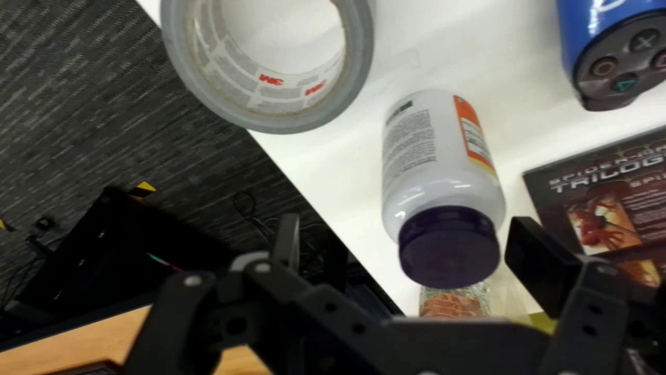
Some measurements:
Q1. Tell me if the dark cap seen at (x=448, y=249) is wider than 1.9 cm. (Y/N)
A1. Y

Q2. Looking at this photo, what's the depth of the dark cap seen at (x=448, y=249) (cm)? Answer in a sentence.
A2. The camera sees the dark cap seen at (x=448, y=249) at a depth of 17.4 cm.

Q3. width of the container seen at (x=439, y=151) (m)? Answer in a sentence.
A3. The true width of the container seen at (x=439, y=151) is 0.057 m.

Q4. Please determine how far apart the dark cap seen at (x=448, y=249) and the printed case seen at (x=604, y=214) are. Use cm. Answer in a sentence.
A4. Taking depth into account, the dark cap seen at (x=448, y=249) and the printed case seen at (x=604, y=214) are 13.0 cm apart.

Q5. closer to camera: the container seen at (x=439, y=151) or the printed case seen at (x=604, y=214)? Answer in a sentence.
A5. In the comparison between the container seen at (x=439, y=151) and the printed case seen at (x=604, y=214), the closer to the camera is the container.

